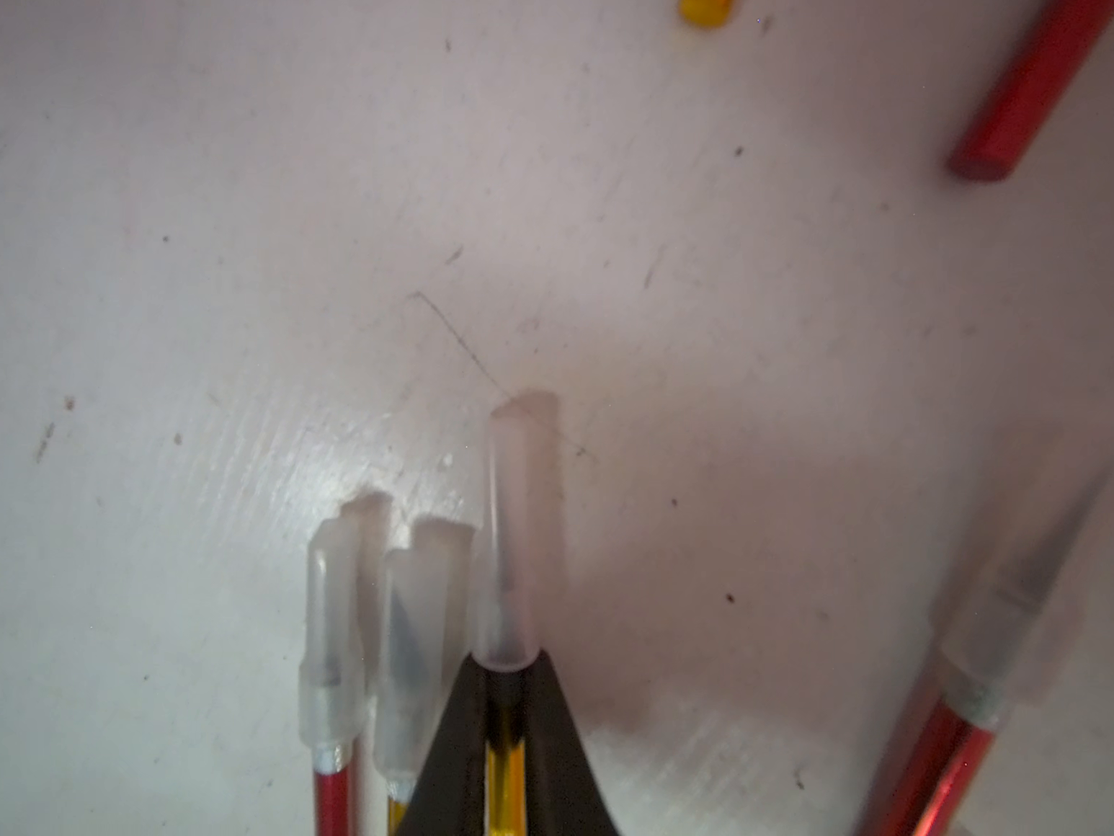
I'd like to know the width of the protective cap at pixel x=329, y=669. 11 millimeters or so.
What does the protective cap at pixel x=329, y=669 measure lengthwise? Somewhere around 43 millimeters.
